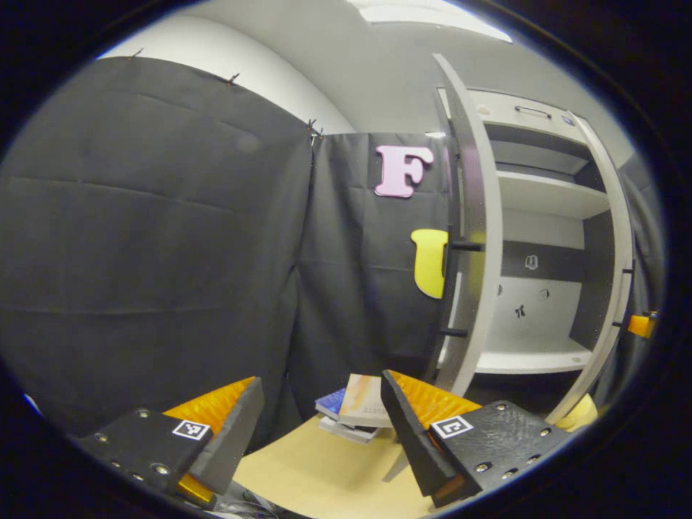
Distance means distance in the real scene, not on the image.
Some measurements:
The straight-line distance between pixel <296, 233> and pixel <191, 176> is 55.6 centimetres.
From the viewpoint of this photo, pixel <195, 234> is 62.5 centimetres away.
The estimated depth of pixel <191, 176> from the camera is 59.2 centimetres.
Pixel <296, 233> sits 103.7 centimetres from the camera.
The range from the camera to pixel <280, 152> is 96.3 centimetres.
